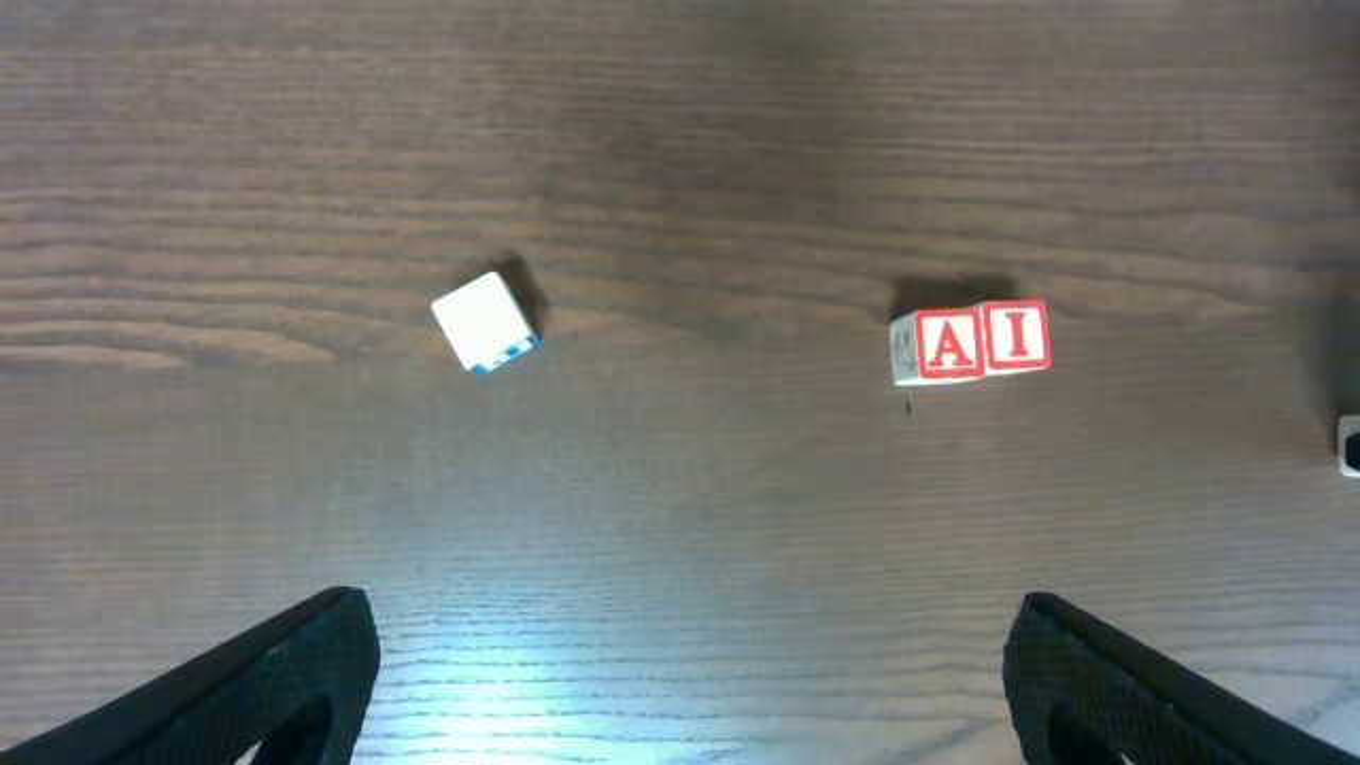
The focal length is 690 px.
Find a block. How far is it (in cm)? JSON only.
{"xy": [479, 315], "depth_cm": 27.6}
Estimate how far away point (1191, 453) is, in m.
0.331
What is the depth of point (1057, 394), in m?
0.327
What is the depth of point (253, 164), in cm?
30.3
